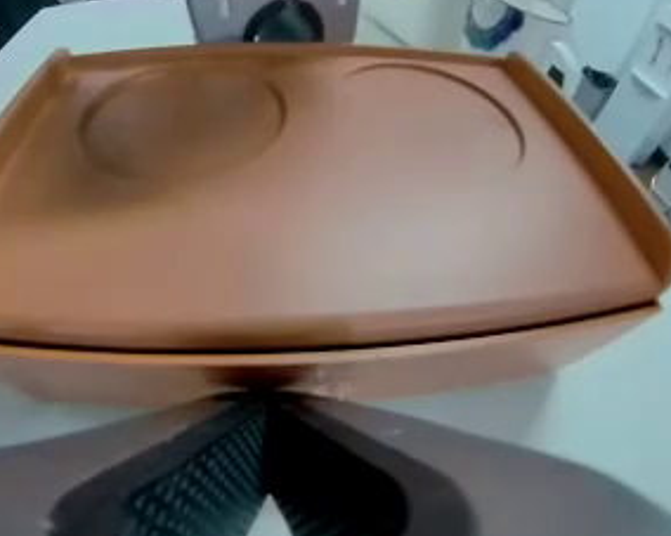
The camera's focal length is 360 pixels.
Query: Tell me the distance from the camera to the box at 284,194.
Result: From the lens, the box at 284,194 is about 9.7 cm away.
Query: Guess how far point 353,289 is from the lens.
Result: From where the picture was taken, point 353,289 is about 8.5 cm away.
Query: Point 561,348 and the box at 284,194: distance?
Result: Straight-line distance, point 561,348 to the box at 284,194: 12.0 cm.
